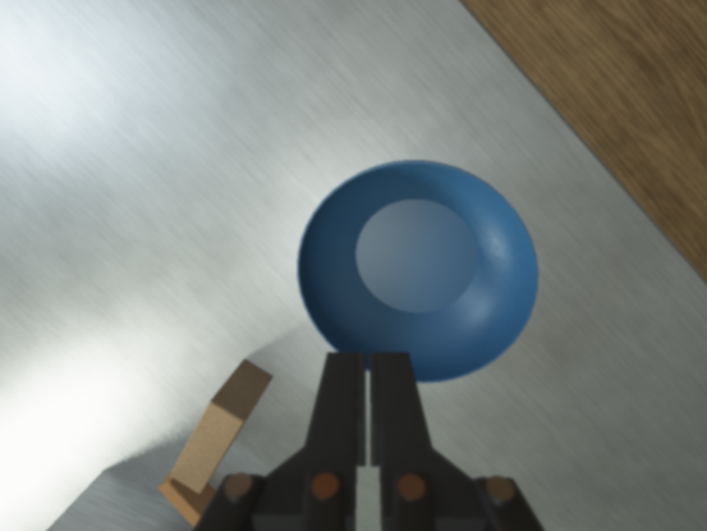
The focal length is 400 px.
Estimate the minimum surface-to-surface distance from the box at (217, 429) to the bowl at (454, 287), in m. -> 0.080 m
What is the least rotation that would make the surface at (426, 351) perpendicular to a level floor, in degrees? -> 36°
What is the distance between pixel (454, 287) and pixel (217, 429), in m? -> 0.174 m
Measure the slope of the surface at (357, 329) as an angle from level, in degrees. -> 53°
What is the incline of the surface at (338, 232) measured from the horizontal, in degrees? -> 40°
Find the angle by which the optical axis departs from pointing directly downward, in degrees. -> 25°
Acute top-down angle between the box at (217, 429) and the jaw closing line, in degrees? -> 59°
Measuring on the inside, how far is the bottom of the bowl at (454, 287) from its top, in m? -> 0.036 m
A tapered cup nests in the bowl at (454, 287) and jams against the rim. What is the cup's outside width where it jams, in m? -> 0.120 m
